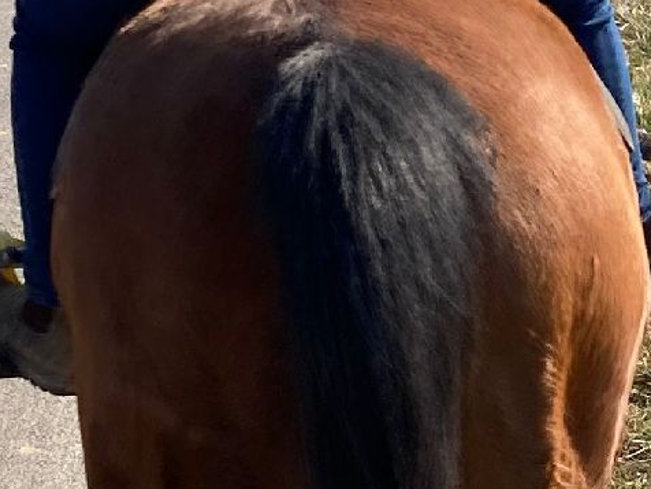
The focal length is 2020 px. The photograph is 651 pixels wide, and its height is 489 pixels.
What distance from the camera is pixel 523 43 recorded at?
257cm

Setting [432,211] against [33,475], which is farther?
[33,475]

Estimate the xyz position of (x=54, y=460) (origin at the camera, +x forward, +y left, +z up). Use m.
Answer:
(4.53, 0.58, -0.47)

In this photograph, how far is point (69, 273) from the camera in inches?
93.5

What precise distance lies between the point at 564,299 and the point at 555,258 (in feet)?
0.18

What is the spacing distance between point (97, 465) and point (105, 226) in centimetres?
30

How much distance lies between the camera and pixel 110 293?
227 cm

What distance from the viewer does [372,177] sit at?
2.10 meters

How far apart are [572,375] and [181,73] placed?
0.58 metres

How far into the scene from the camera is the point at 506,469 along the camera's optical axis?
91.7 inches

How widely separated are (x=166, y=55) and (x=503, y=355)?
545mm

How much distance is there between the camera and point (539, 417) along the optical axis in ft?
7.65

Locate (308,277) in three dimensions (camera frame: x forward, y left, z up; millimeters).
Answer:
(2074, 16, -33)

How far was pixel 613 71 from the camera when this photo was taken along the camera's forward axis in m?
3.20

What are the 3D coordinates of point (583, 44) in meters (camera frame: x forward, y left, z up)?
(3.16, -0.40, 0.31)

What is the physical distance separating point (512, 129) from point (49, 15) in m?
0.82

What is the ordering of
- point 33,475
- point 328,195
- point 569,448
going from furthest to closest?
1. point 33,475
2. point 569,448
3. point 328,195

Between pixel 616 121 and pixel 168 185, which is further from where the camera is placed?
pixel 616 121

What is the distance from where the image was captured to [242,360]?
217 centimetres

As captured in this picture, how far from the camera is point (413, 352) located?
2.10 metres

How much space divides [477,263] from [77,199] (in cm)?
48

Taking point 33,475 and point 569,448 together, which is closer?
point 569,448

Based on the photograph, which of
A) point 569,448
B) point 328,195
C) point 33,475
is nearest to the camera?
point 328,195
